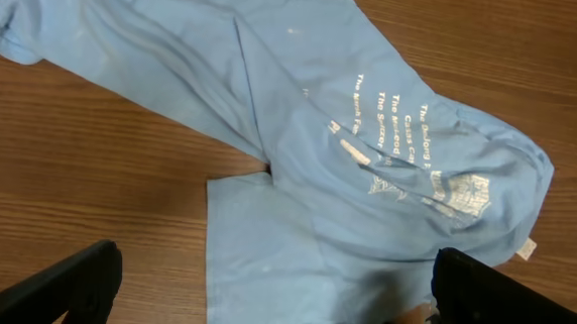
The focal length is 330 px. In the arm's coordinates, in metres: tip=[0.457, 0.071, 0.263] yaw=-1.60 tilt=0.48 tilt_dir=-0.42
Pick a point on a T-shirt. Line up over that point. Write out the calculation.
T-shirt: pixel (236, 46)
Where the gripper would land: (232, 169)
Offset right in the picture: about 0.004 m
Offset up in the picture: about 0.133 m
Picture right, in the arm's axes = (cos(yaw), sin(yaw)) = (cos(-1.60), sin(-1.60)) = (-0.029, -1.000)
Picture up, in the arm's axes = (-sin(yaw), cos(yaw)) = (1.000, -0.029)
Move = offset right * picture right + offset up * picture up = 0.004 * (-0.029, -1.000) + 0.133 * (1.000, -0.029) = (0.133, -0.008) m
Goal = tip + move = (0.457, 0.071) + (0.133, -0.008) = (0.590, 0.063) m
Length of the move = sqrt(0.133^2 + (-0.008)^2) = 0.133 m
Already lined up (within 0.02 m)? 0.133 >= 0.02, so no
